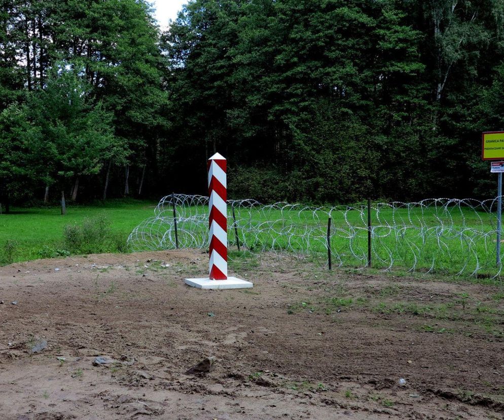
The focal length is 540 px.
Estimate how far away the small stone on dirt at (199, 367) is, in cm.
457.8
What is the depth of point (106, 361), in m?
4.859
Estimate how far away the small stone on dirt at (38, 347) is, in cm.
524.6
